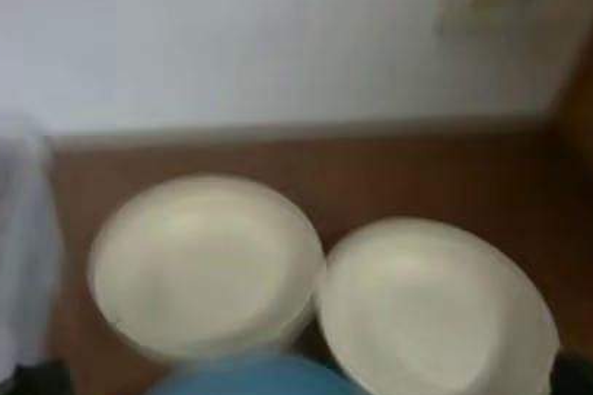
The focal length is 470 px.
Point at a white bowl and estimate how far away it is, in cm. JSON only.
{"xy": [207, 260], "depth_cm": 48.9}
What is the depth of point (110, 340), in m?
0.41
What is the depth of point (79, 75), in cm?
55.7
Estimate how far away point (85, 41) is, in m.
0.53
